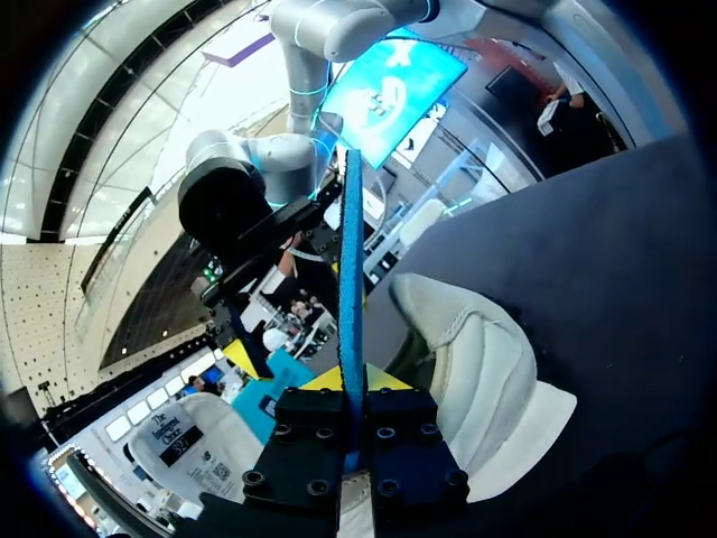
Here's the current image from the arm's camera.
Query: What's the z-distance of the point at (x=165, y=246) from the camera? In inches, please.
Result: 176.0 inches
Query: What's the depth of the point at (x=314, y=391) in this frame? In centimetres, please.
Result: 7.6 centimetres
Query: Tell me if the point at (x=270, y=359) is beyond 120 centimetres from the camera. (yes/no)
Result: no
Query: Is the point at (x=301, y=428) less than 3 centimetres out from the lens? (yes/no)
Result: no
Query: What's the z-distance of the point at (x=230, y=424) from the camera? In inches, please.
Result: 4.3 inches
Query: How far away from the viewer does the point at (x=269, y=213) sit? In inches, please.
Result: 7.7 inches
